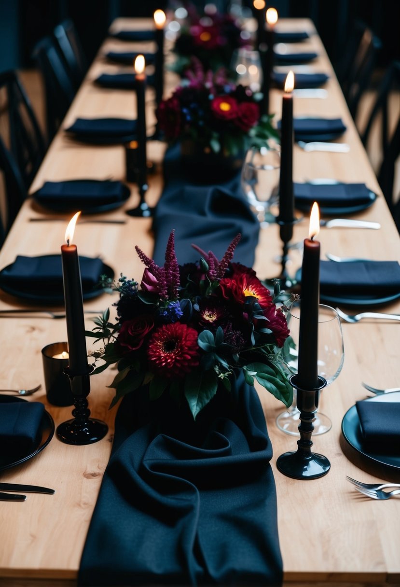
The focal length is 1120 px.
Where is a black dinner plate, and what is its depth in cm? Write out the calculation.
Location: (82, 203)
Edge pixels: (38, 203), (130, 196)
Size in the image = sqrt((130 - 38)^2 + (203 - 196)^2) = 92 px
Actual size ≈ 25.6 cm
Distance from the camera = focal length * actual size / size in the image = 1120 * 25.6 / 92 = 311.7 cm
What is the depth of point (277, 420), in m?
2.109
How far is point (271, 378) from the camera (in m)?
1.986
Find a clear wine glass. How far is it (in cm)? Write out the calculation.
Location: (324, 362)
Edge pixels: (298, 435), (324, 306)
Size in the image = sqrt((324 - 298)^2 + (435 - 306)^2) = 132 px
Actual size ≈ 24.3 cm
Distance from the camera = focal length * actual size / size in the image = 1120 * 24.3 / 132 = 206.2 cm
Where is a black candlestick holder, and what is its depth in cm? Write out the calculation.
Location: (304, 445)
Edge pixels: (302, 478), (318, 377)
Size in the image = sqrt((318 - 302)^2 + (478 - 377)^2) = 102 px
Actual size ≈ 17.9 cm
Distance from the camera = focal length * actual size / size in the image = 1120 * 17.9 / 102 = 196.5 cm
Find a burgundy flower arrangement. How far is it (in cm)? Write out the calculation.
Location: (193, 330)
Edge pixels: (88, 332), (287, 330)
Size in the image = sqrt((287 - 88)^2 + (332 - 330)^2) = 199 px
Actual size ≈ 35.6 cm
Distance from the camera = focal length * actual size / size in the image = 1120 * 35.6 / 199 = 200.4 cm
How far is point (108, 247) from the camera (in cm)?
286.2
